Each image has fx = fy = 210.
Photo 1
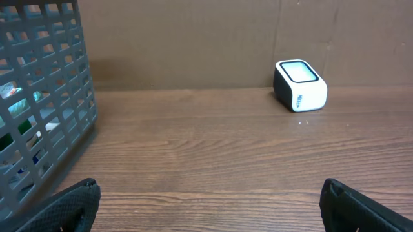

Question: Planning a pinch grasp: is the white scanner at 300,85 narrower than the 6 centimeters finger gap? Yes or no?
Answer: no

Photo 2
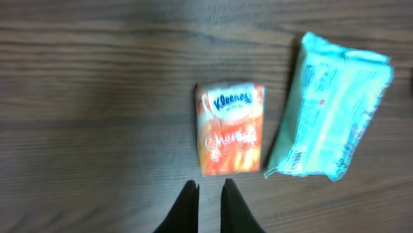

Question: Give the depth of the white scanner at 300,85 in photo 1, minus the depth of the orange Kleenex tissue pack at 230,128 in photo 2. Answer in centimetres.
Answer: 30.0 centimeters

